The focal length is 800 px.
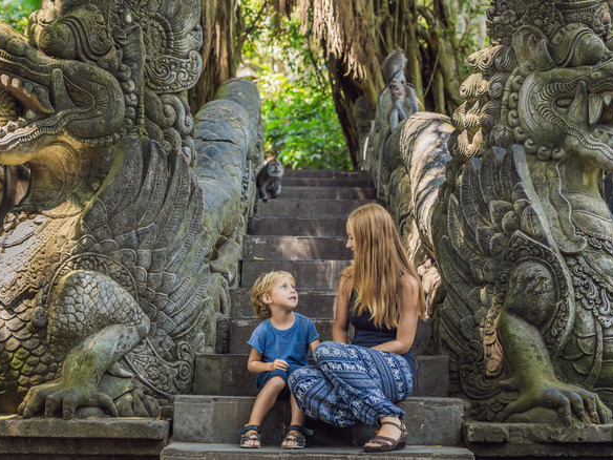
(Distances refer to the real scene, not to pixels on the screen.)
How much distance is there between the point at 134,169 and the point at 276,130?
9.90 m

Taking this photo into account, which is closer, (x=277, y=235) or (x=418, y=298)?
(x=418, y=298)

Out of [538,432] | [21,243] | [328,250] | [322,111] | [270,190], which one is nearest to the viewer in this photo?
[538,432]

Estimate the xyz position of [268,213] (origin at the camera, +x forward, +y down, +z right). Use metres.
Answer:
(7.26, -0.15, -0.34)

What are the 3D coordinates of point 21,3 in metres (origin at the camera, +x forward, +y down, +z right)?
(8.33, -2.31, -2.90)

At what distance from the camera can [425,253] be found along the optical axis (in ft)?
16.5

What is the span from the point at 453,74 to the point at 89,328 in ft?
26.9

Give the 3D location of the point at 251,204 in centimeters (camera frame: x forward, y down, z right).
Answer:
(674, -22, -46)

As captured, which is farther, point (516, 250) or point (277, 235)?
point (277, 235)

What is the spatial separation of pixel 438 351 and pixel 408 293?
27.6 inches

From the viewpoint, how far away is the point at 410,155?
6123 millimetres

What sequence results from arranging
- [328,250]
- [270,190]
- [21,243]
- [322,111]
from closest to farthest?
1. [21,243]
2. [328,250]
3. [270,190]
4. [322,111]

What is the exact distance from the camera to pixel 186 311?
13.0 ft

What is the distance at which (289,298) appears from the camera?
11.7 feet

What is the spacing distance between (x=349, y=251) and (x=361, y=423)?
2.71 m

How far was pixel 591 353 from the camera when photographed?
3422mm

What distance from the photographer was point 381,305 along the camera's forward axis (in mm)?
3435

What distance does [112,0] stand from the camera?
12.9 ft

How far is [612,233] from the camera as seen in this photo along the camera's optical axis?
12.1ft

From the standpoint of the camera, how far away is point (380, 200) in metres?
7.39

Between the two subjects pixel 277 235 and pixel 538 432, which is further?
pixel 277 235

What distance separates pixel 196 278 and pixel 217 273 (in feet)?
1.68

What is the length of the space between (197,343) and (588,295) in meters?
1.90
